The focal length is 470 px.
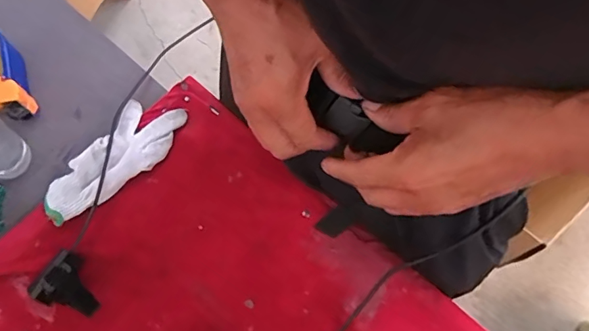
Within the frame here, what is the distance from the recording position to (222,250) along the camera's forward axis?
615 millimetres

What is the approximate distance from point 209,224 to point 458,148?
38.9 centimetres

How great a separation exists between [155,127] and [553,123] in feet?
1.609

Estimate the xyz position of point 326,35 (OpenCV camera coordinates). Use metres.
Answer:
(0.018, -0.082, 0.299)

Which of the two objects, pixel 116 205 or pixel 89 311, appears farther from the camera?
pixel 116 205

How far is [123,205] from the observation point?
2.003 ft

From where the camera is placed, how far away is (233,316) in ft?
1.921

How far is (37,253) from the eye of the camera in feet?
1.880

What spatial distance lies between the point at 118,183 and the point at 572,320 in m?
1.352

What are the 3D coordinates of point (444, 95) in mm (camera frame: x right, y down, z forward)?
(99, -47, 335)

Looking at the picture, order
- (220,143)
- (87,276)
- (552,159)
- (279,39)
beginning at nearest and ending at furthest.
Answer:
(552,159) → (279,39) → (87,276) → (220,143)

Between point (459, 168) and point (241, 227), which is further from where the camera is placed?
point (241, 227)

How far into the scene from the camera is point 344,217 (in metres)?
0.511

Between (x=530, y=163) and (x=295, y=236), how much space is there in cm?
36.1

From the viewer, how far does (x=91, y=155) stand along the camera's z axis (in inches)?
23.92

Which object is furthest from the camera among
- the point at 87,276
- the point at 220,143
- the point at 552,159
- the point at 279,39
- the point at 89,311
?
the point at 220,143

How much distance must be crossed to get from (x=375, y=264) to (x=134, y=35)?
4.423 ft

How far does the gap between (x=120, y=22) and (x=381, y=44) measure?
152.9 centimetres

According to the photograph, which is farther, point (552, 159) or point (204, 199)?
point (204, 199)

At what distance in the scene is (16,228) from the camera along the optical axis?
591mm

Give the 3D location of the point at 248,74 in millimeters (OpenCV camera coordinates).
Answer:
(-37, -70, 358)

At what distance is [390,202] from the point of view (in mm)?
364

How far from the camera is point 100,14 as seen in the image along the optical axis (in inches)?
60.36
